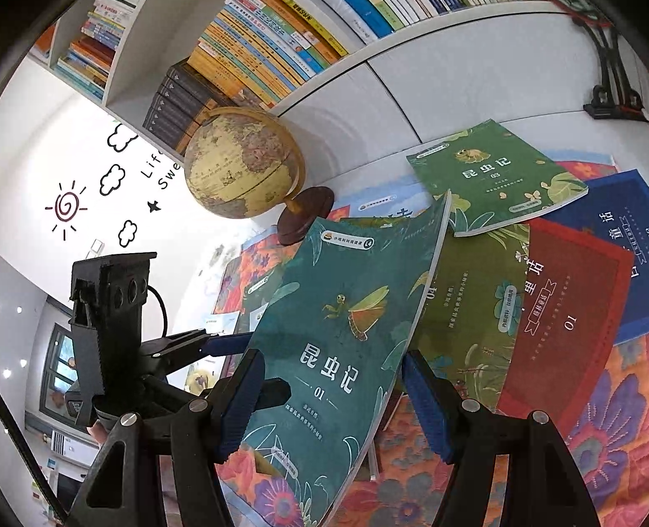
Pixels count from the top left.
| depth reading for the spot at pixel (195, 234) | 1654 mm. |
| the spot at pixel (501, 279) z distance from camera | 171 mm. |
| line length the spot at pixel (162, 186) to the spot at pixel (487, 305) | 1937 mm. |
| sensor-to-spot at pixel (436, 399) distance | 73 mm. |
